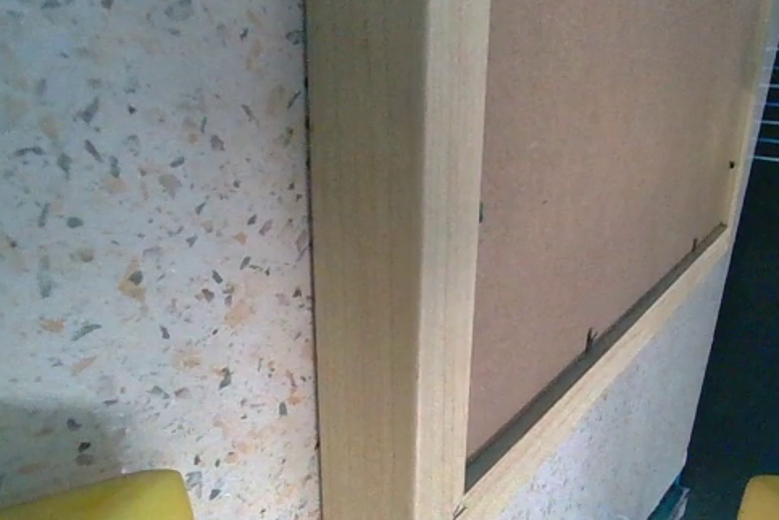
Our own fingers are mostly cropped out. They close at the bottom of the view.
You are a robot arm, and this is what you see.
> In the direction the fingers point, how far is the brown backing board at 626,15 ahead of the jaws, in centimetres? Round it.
14
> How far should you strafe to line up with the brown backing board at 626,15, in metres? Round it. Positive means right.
0.05
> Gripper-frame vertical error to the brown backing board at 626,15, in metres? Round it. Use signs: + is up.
0.06
